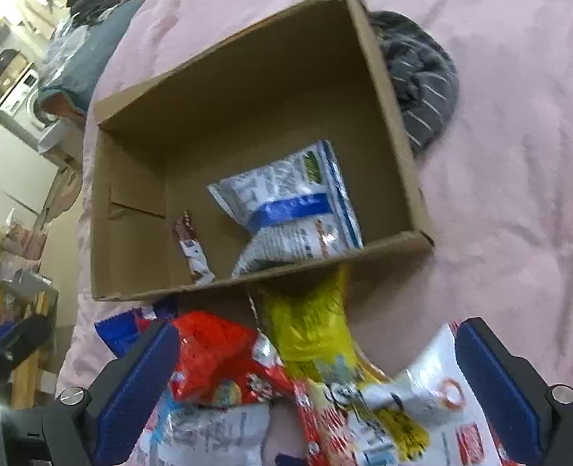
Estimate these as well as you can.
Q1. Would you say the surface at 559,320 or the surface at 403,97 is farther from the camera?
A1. surface at 403,97

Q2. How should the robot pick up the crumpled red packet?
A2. Pinch it gently by a loose edge so that whatever may be inside isn't crushed.

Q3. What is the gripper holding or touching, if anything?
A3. Nothing that can be seen

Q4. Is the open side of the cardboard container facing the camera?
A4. Yes, it is.

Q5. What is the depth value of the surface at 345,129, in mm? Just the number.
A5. 295

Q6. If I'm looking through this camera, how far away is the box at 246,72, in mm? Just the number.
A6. 282

